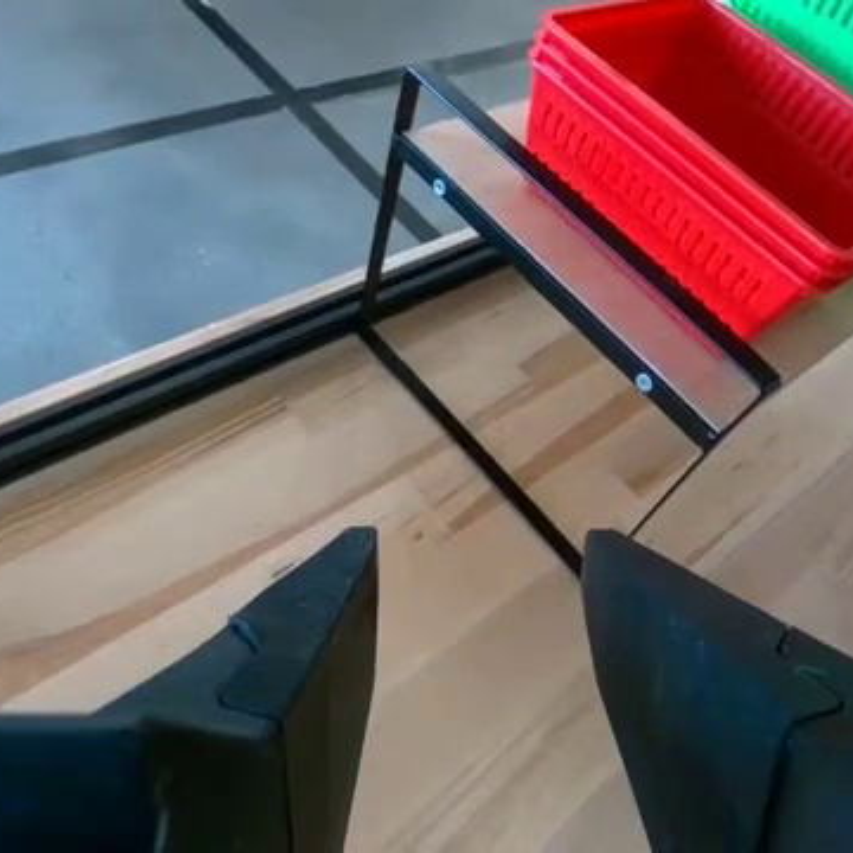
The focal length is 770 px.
**What's the left-right separation from the fingertips to the red basket at (806, 157)? Answer in cm.**
right 15.8 cm

**Could you estimate how far the red basket at (806, 157) is from the camera? Answer in cm.**
33.7 cm

**From the wrist camera's point of view, how high or low is the red basket at (806, 157) relative to the gripper's aim? Answer in cm.**
up 5.5 cm

